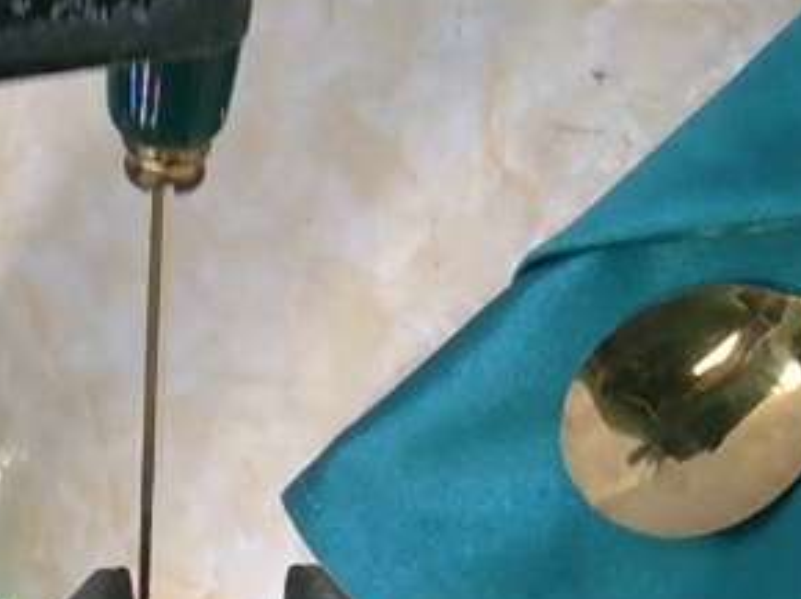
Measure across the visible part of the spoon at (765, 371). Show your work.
Physical span: about 3.2 cm
Edge pixels: (736, 285), (800, 473)
Apparent span = sqrt((800 - 736)^2 + (473 - 285)^2) = 199 px
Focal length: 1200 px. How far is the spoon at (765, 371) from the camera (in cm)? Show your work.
Depth = focal length * physical span / apparent span = 1200 * 3.2 / 199 = 19.3 cm
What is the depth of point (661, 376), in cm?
19.9
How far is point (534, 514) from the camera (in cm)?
22.0
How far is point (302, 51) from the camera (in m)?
0.27
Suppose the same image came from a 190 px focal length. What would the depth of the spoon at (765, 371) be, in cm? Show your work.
Depth = focal length * physical span / apparent span = 190 * 3.2 / 199 = 3.1 cm
